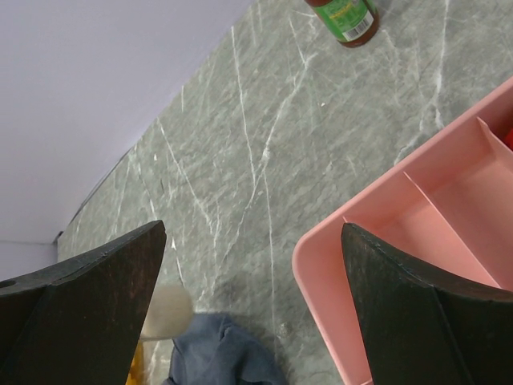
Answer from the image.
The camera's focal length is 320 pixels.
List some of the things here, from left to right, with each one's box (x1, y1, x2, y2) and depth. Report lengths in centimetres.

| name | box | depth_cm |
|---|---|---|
| dark blue cloth | [163, 314, 287, 385] | 42.0 |
| pink plastic bin | [293, 78, 513, 385] | 27.8 |
| brown bottle | [305, 0, 379, 47] | 34.3 |

